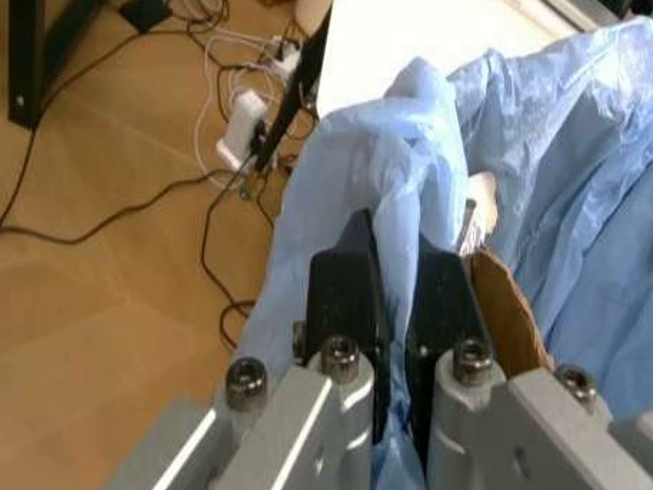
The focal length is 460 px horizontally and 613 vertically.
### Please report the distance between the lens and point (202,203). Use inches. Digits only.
48.4

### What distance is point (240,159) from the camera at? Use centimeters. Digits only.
131.9

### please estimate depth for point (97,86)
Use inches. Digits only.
49.5

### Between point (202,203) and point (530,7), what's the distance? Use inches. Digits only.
34.2

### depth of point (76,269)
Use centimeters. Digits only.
98.9

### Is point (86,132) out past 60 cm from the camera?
yes

